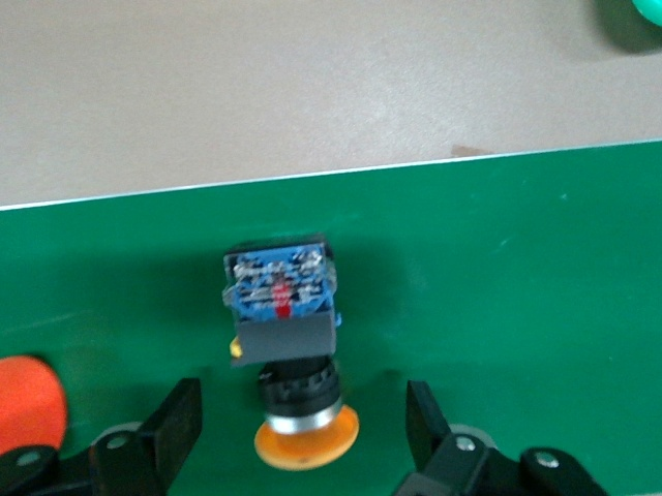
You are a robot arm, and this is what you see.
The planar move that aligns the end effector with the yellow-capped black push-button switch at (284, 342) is 0.6 centimeters to the left and 3.2 centimeters up.
